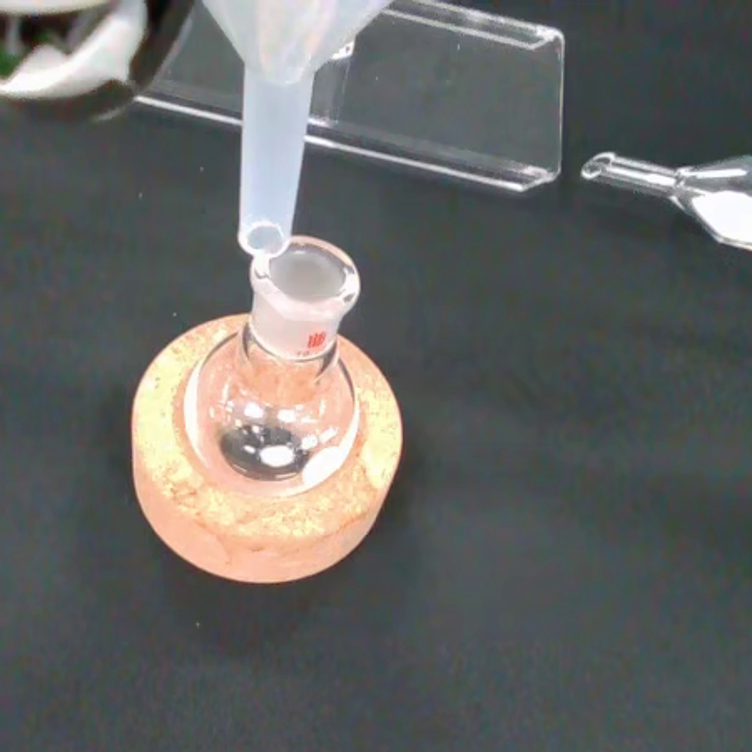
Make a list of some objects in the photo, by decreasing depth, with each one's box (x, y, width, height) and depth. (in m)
clear acrylic stand: [139, 0, 426, 192], 0.432 m
glass round-bottom flask: [184, 237, 175, 259], 0.276 m
cork ring stand: [132, 316, 271, 267], 0.274 m

